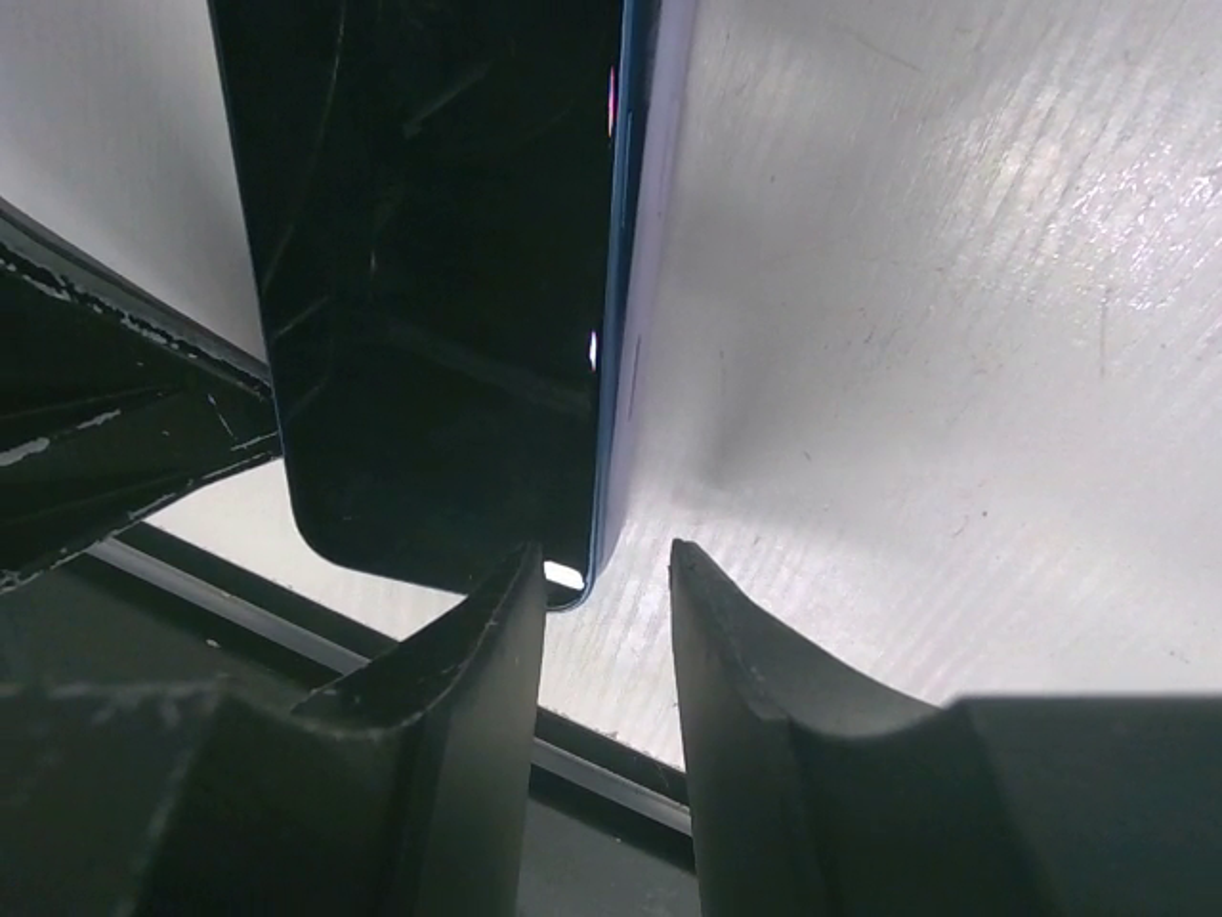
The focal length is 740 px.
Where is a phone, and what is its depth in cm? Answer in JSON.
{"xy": [447, 157], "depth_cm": 12.4}
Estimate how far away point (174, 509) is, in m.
0.206
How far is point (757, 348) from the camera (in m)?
0.144
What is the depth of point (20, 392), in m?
0.123
